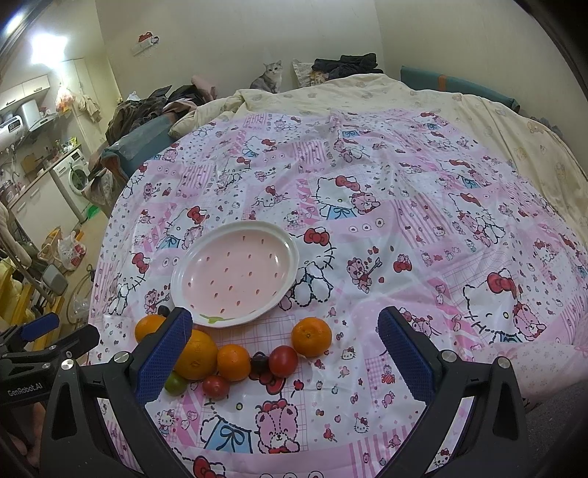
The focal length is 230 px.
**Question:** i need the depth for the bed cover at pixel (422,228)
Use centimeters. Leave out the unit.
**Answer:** 31.0

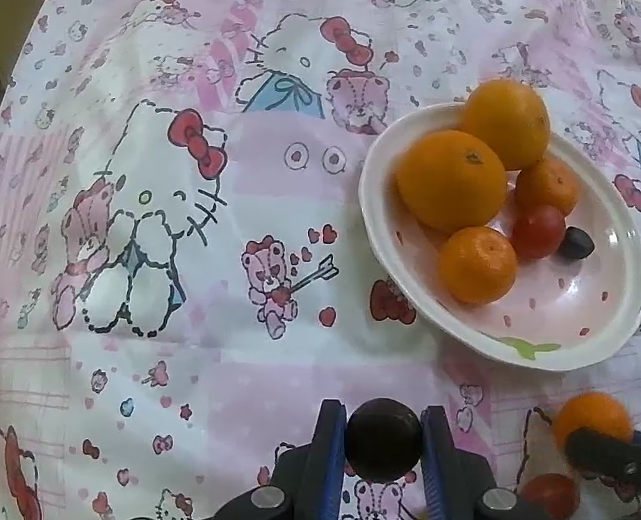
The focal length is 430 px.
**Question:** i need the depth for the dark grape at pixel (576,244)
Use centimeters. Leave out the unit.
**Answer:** 24.4

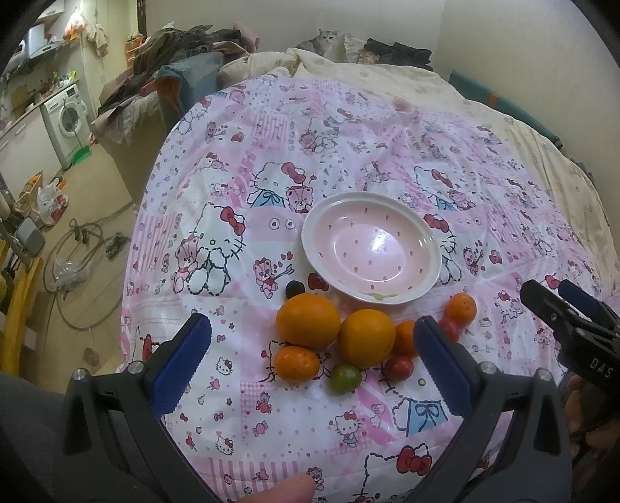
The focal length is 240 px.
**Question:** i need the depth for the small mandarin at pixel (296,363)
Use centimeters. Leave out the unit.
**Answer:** 19.9

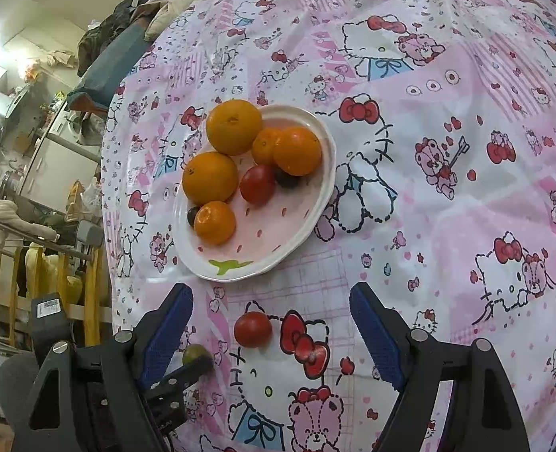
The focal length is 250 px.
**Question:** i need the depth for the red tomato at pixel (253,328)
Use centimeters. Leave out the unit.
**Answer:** 18.6

